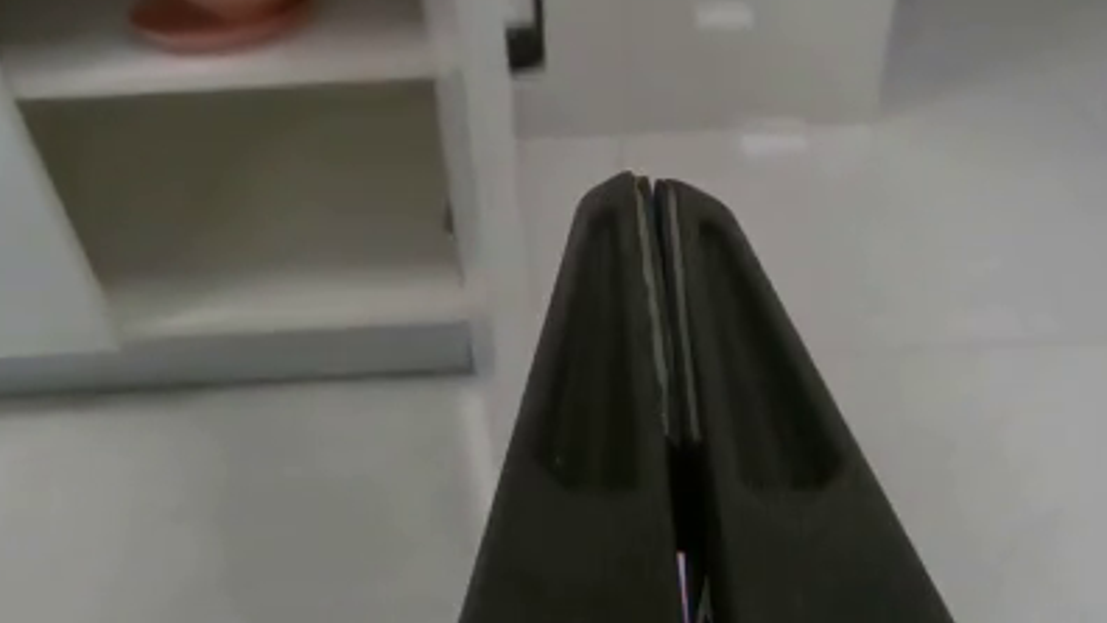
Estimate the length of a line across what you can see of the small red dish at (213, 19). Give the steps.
Real size ~ 16.4 cm
Opposite edges: (129, 22), (305, 16)
Apparent size = sqrt((305 - 129)**2 + (22 - 16)**2) = 176 px
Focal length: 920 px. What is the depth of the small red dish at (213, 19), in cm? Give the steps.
Depth = focal length * real size / apparent size = 920 * 16.4 / 176 = 85.7 cm
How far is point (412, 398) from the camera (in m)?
1.057
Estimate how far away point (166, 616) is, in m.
0.858
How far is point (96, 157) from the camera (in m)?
1.238
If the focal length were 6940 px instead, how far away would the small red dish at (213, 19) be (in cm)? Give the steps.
Depth = focal length * real size / apparent size = 6940 * 16.4 / 176 = 646.7 cm
